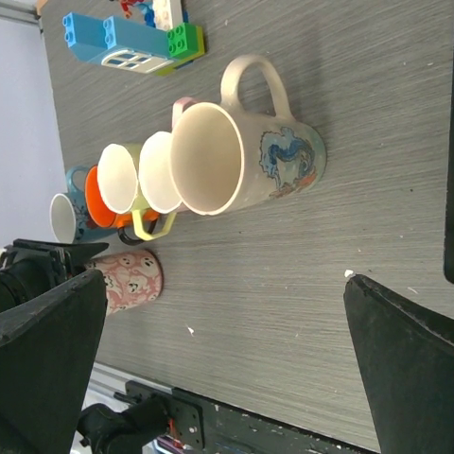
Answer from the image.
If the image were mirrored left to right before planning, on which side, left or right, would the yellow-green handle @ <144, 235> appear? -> right
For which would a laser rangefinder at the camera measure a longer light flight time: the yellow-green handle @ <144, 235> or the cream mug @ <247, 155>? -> the yellow-green handle
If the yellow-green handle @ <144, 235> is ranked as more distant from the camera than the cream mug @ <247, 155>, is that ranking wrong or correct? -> correct
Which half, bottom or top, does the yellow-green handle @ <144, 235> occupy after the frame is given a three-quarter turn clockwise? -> bottom
